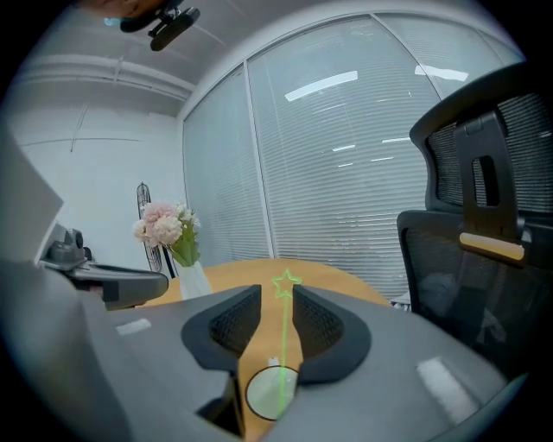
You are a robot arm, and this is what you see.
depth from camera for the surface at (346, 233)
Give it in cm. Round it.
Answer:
The surface at (346, 233) sits about 60cm away.
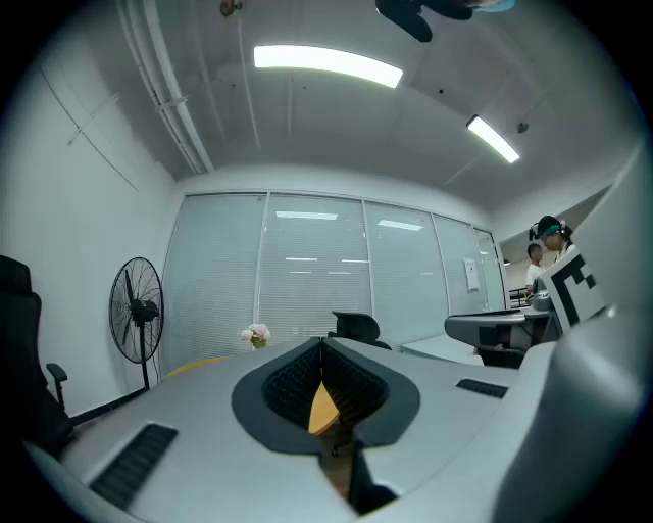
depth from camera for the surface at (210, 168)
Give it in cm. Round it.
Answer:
The surface at (210, 168) sits about 153cm away.
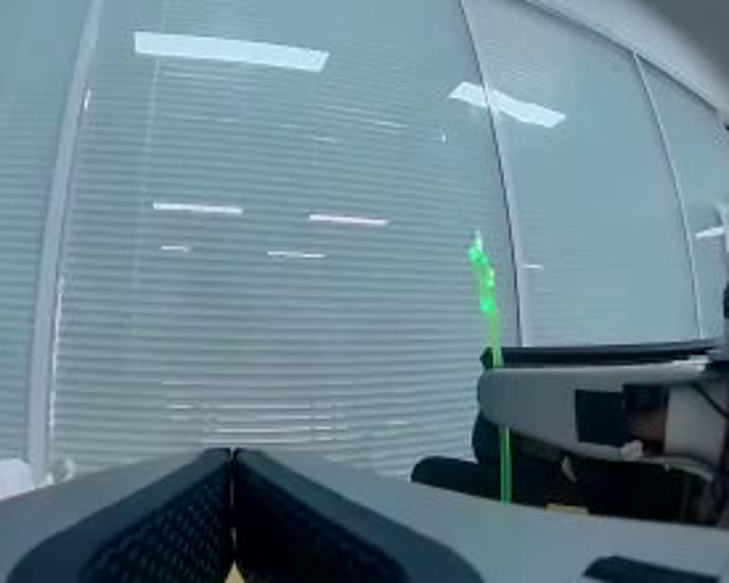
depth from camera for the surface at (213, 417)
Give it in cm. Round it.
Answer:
The surface at (213, 417) sits about 73cm away.
